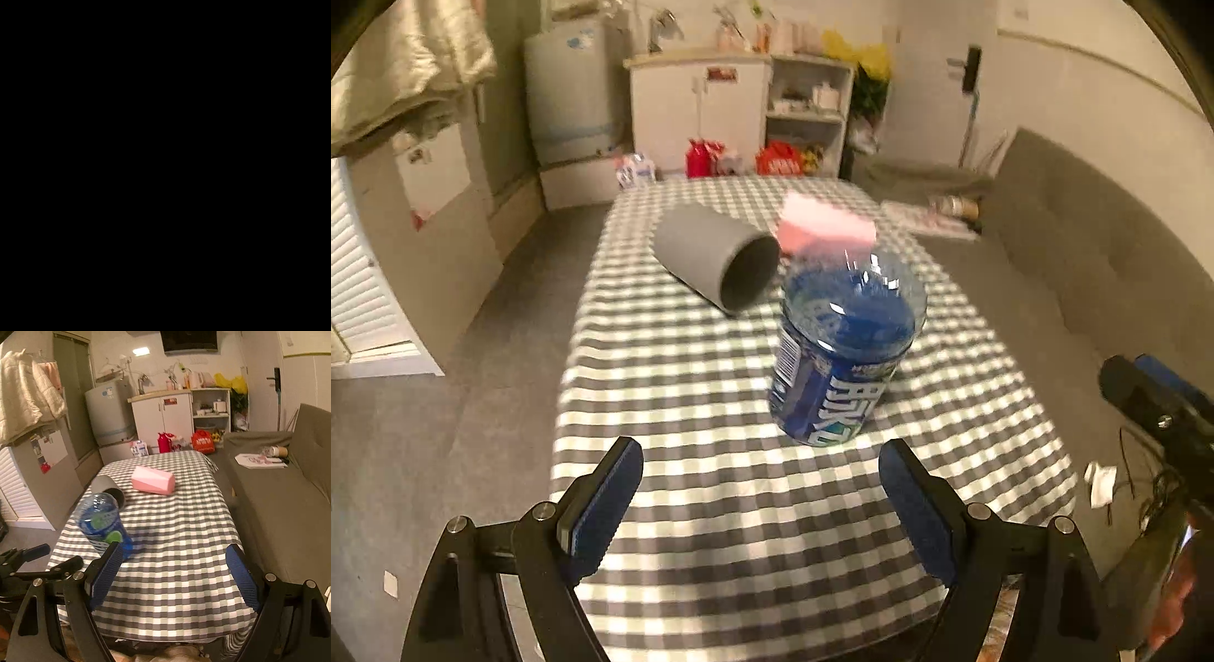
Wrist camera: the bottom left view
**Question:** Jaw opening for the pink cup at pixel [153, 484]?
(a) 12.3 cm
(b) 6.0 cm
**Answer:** (b)

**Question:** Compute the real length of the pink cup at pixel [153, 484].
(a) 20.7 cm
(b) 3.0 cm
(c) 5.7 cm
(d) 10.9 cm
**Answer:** (d)

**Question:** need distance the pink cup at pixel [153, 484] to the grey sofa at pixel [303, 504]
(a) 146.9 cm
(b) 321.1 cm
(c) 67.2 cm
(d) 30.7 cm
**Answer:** (c)

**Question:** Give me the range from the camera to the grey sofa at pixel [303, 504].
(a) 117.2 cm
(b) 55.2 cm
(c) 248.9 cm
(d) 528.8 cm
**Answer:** (b)

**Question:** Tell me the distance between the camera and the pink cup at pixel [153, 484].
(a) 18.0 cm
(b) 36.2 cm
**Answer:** (b)

